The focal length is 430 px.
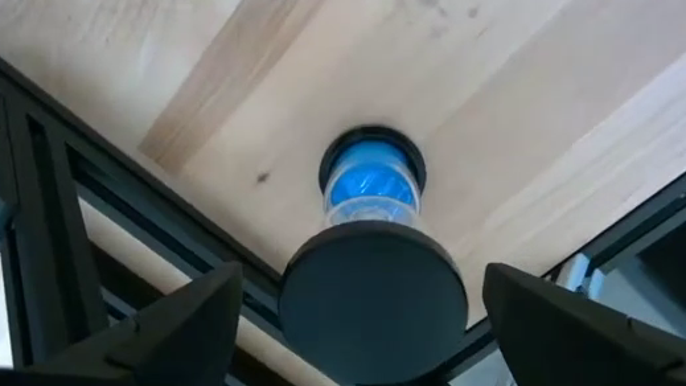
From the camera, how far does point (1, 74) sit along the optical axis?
176 mm

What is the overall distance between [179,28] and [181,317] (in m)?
0.146

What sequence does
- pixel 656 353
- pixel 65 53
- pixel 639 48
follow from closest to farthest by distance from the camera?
pixel 656 353 < pixel 639 48 < pixel 65 53

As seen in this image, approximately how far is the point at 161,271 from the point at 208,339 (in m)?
0.167

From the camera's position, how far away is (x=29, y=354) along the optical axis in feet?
0.352

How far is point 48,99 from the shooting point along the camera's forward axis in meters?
0.181

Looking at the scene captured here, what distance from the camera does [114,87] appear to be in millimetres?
192

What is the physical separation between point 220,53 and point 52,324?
122 mm

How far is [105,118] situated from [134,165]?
0.094ft

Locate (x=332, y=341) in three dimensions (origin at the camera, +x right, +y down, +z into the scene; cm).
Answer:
(-0.3, 4.0, 11.3)

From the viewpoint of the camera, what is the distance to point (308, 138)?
0.193 metres

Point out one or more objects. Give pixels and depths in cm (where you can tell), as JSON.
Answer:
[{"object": "black frame rail", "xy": [56, 212]}, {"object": "small hourglass", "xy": [372, 189], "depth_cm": 16.4}]

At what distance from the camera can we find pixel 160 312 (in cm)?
7.4

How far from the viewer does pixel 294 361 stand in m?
0.246

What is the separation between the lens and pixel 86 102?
0.196 metres

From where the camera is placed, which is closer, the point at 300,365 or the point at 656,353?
the point at 656,353

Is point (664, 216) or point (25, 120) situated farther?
point (664, 216)

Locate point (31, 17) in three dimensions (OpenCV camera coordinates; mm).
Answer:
(-138, -77, 182)
